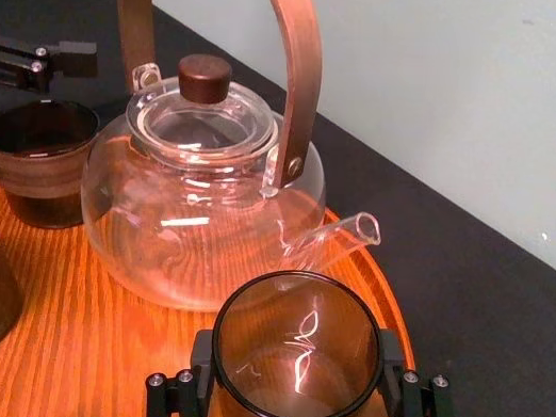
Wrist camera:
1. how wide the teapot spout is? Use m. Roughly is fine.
0.02
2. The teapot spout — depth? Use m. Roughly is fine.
0.21
